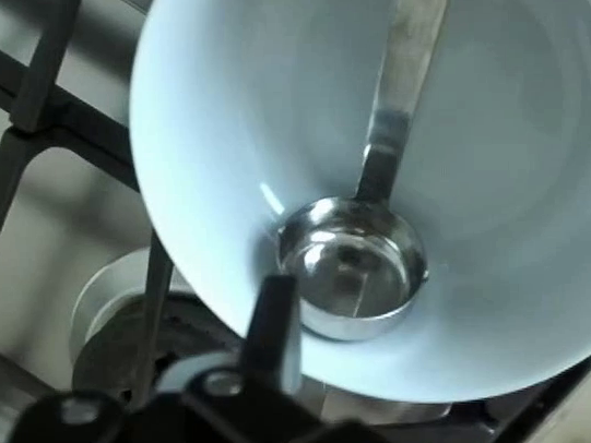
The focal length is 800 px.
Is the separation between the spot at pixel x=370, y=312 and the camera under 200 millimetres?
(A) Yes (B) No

B

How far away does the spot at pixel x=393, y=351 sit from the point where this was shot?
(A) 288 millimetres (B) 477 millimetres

A

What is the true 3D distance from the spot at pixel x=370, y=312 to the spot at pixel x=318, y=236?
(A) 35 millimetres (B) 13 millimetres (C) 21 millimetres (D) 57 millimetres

A

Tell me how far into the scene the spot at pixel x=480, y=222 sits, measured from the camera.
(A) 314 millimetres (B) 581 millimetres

A

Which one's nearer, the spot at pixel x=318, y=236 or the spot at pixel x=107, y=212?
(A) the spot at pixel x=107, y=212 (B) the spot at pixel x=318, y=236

B

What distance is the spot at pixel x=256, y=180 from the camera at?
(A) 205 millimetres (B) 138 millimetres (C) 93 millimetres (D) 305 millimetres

D

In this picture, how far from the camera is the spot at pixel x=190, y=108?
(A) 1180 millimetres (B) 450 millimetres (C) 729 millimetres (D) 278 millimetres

D

